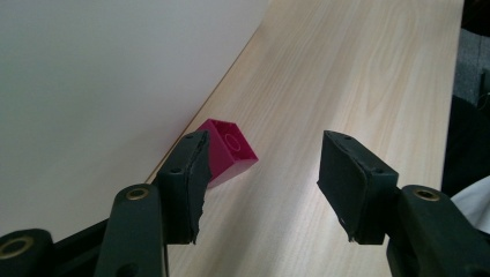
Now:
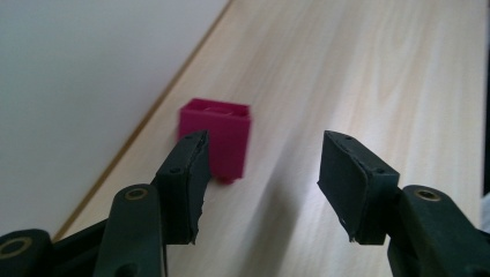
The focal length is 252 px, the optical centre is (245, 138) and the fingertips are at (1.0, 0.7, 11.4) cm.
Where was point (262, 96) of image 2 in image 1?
[278, 104]
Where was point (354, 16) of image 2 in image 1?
[351, 46]
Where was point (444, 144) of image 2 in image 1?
[415, 149]
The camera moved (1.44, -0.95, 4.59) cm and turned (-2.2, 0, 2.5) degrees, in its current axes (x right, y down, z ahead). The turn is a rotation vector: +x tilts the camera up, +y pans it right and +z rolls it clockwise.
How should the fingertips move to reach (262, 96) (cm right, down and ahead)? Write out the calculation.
Match in image 1: (278, 104)
Lens distortion: small
Without the rotation = (278, 104) rotated by (2.2, 0, -2.5) degrees = (276, 93)
Shift in x = 276 - 262 = 14 px
Pixels from centre = 276 - 245 = 31 px
Depth = (focal length × move right - pixels from centre × move ahead) / shift = (252 × 1.44 - 31 × 4.59) / 14 = (362.88 - 142.29) / 14 = 220.59 / 14 = 15.8 cm
Right of the camera = (x - centre x) × depth / focal length = (262 - 245) × 15.8 / 252 = 1.1 cm
Down from the camera = (y - centre y) × depth / focal length = (96 - 138) × 15.8 / 252 = -2.6 cm
Offset = (right, down, depth) - fingertips = (1.1, -2.6, 15.8) - (1.0, 0.7, 11.4) = (0.1, -3.3, 4.4) cm
Between the fingers? no
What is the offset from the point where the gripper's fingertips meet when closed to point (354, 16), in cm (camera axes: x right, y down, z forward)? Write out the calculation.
Match in image 1: (351, 46)
Lens distortion: small
Without the rotation = (351, 46) rotated by (2.2, 0, -2.5) degrees = (348, 30)
Shift in y = 30 - 16 = 14 px
Pixels from centre = 30 - 138 = -108 px
Depth = (focal length × move down - pixels from centre × move ahead) / shift = (252 × (-0.95) - (-108) × 4.59) / 14 = (-239.4 - (-495.72)) / 14 = 256.32 / 14 = 18.3 cm
Right of the camera ≈ 8.1 cm
Down from the camera ≈ -9.0 cm
Offset = (right, down, depth) - fingertips = (8.1, -9.0, 18.3) - (1.0, 0.7, 11.4) = (7.1, -9.7, 6.9) cm
Between the fingers? no
